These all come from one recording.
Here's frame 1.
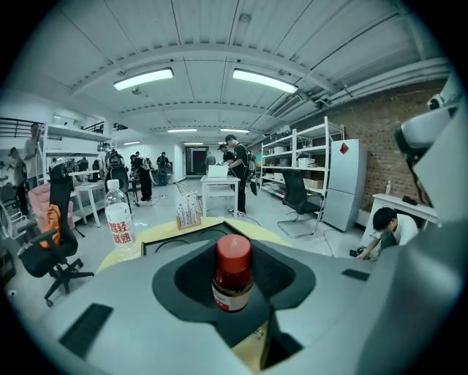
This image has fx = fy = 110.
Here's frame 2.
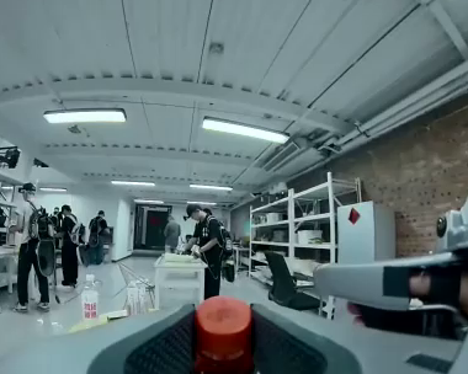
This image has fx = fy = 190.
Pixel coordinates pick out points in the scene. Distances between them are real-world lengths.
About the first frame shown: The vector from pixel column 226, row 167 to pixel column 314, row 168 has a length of 1.79 m.
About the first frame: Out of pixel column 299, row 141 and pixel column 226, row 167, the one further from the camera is pixel column 299, row 141.
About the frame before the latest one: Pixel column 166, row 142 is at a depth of 4.55 m.
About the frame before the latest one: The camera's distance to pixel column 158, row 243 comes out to 0.23 m.
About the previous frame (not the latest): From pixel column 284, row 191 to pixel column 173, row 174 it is 4.74 m.
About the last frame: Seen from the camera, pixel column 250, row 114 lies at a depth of 2.79 m.
